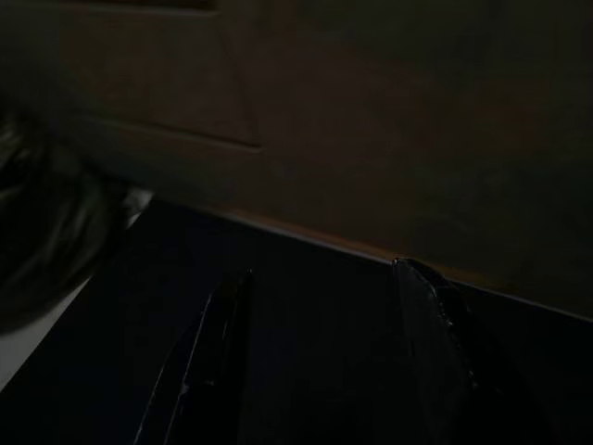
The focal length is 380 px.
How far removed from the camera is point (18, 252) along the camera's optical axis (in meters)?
0.81

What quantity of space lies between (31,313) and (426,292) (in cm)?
110.0

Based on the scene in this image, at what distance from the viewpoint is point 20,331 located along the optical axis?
0.90 m

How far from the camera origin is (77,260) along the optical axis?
0.92m

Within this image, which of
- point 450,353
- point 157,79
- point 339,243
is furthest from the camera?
point 339,243

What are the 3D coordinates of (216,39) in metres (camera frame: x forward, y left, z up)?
(0.510, 0.112, 0.238)

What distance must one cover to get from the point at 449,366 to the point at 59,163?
103.9cm

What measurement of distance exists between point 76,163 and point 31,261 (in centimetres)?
26.3

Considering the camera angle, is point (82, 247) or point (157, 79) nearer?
point (157, 79)

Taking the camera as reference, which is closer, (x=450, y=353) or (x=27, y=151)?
(x=450, y=353)

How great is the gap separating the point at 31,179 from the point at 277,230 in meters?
0.56

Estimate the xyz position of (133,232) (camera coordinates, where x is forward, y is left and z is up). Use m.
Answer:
(1.023, 0.453, -0.052)

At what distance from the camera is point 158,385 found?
2.65 inches

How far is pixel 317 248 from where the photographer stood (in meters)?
0.90

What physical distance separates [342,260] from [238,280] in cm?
78.6

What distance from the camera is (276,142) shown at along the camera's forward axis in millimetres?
638

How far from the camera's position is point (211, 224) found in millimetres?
995

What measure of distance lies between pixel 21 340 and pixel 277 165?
76.6 cm

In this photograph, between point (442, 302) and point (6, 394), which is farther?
point (6, 394)

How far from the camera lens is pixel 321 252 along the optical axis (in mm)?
891

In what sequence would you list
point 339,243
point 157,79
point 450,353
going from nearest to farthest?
point 450,353 → point 157,79 → point 339,243

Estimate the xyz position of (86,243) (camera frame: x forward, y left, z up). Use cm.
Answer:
(92.2, 52.7, -7.5)

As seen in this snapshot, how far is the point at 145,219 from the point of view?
104.2cm
